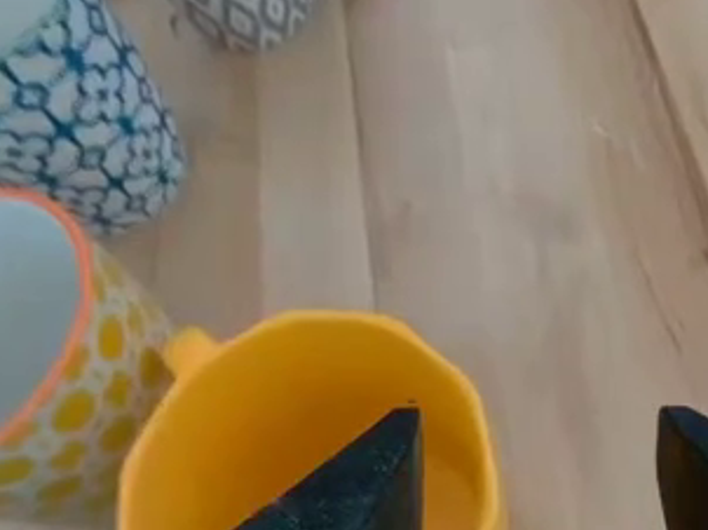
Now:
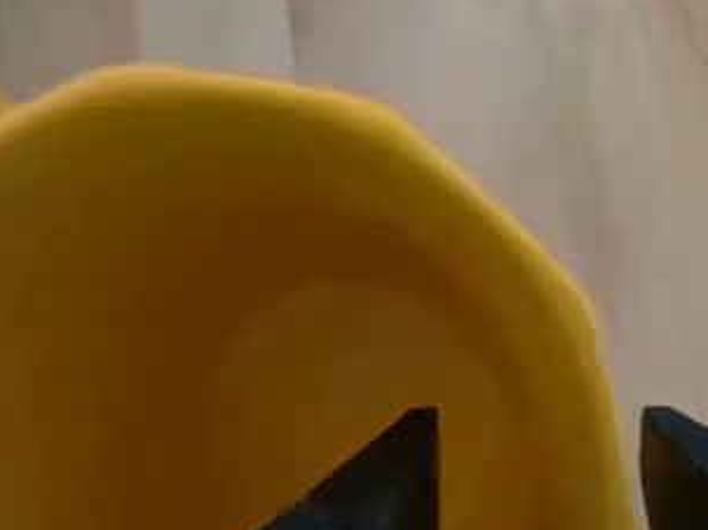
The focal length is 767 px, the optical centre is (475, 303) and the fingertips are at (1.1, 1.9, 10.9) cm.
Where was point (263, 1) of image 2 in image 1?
[354, 249]
